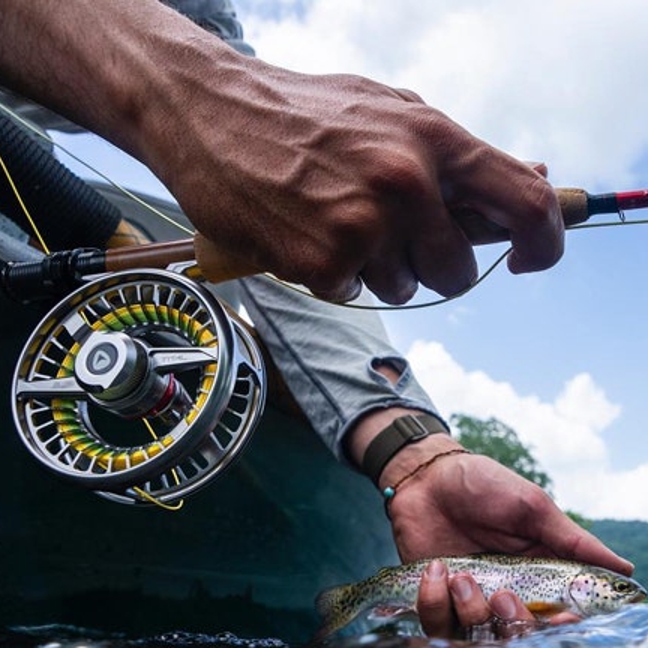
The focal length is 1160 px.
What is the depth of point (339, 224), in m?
0.455
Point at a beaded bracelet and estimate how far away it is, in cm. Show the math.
Pixel: (414, 473)
Endpoints: (383, 500), (464, 449)
Span in the image = sqrt((464 - 383)**2 + (500 - 449)**2) = 96 px
True span ~ 6.1 cm
Distance = focal length * true span / span in the image = 1160 * 6.1 / 96 = 73.7 cm
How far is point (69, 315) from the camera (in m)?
0.538
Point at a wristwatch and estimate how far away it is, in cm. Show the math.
Pixel: (398, 441)
Endpoints: (360, 467), (431, 416)
Span in the image = sqrt((431 - 360)**2 + (467 - 416)**2) = 87 px
True span ~ 5.8 cm
Distance = focal length * true span / span in the image = 1160 * 5.8 / 87 = 77.3 cm
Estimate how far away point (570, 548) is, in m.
0.680
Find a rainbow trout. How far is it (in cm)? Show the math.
Pixel: (491, 576)
Endpoints: (317, 597), (635, 582)
Span in the image = sqrt((635 - 317)**2 + (597 - 582)**2) = 318 px
True span ~ 18.0 cm
Distance = focal length * true span / span in the image = 1160 * 18.0 / 318 = 65.7 cm
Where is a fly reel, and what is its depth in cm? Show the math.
Pixel: (140, 386)
Endpoints: (14, 407), (263, 368)
Span in the image = sqrt((263 - 14)**2 + (407 - 368)**2) = 252 px
True span ~ 11.3 cm
Distance = focal length * true span / span in the image = 1160 * 11.3 / 252 = 52.0 cm
